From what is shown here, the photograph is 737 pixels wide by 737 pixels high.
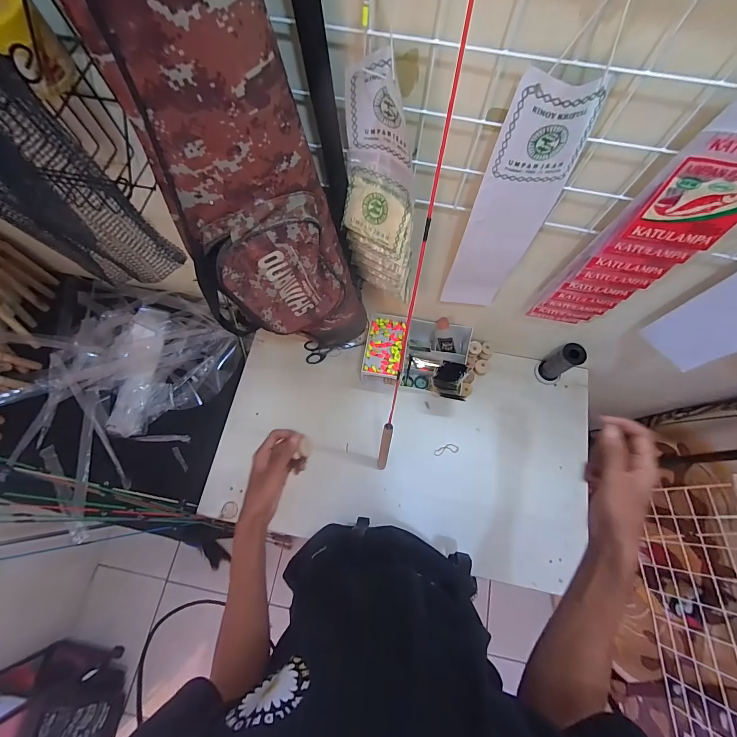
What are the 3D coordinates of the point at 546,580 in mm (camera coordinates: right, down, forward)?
(357, 425, 701)

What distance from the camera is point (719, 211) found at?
1.210 feet

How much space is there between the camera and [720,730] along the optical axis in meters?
0.713

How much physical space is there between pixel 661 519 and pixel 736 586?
0.554ft

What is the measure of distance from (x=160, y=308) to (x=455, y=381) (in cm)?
72.6

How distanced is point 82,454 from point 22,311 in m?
0.404

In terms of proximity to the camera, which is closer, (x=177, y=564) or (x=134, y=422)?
(x=134, y=422)

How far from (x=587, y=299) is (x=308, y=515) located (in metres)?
0.666

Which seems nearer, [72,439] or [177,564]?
[72,439]

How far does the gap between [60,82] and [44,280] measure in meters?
0.727

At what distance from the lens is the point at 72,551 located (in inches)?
46.85

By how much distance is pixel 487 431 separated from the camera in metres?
0.795

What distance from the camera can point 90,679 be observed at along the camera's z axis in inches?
43.48

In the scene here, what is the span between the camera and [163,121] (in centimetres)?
30.0

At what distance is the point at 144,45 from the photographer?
9.97 inches

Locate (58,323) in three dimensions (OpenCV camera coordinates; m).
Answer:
(-0.741, -0.107, 0.835)

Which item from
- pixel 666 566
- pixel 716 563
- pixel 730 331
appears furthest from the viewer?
pixel 666 566

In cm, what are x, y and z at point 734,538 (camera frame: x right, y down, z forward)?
(74.1, 34.4, 70.6)

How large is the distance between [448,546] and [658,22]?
30.91 inches

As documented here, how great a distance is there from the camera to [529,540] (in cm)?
73.0

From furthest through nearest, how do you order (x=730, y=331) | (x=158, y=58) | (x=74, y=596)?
1. (x=74, y=596)
2. (x=730, y=331)
3. (x=158, y=58)

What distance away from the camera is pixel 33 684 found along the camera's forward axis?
99.5 centimetres

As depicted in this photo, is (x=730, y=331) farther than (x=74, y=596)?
No
